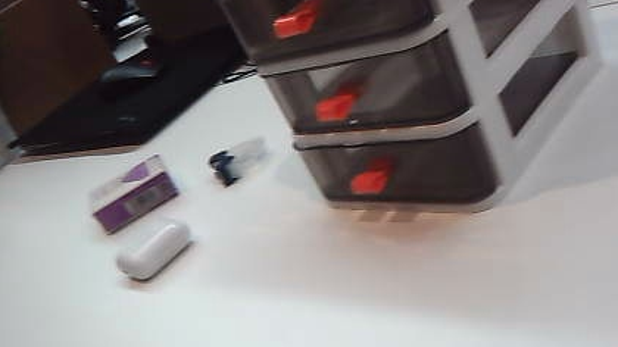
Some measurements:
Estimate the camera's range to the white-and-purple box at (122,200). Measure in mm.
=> 572
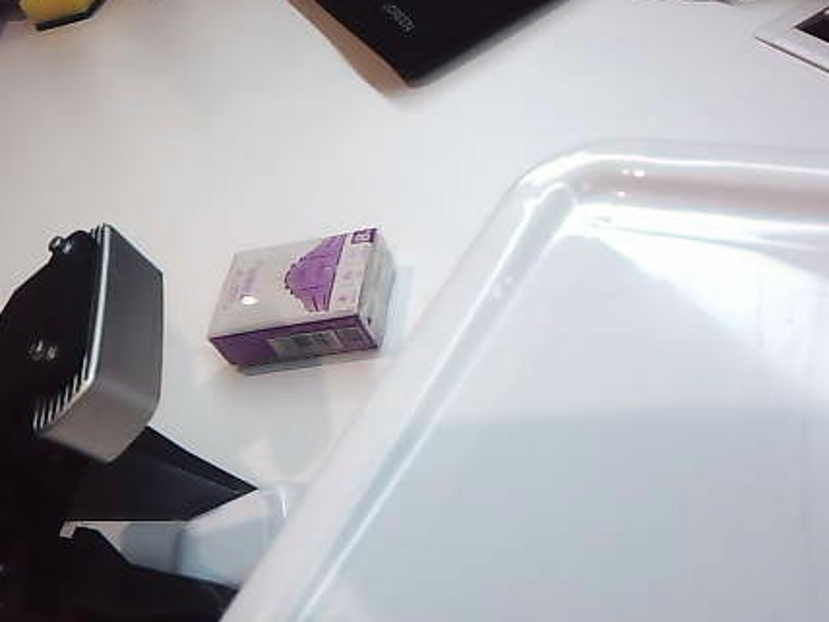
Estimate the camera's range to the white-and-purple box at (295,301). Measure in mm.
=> 381
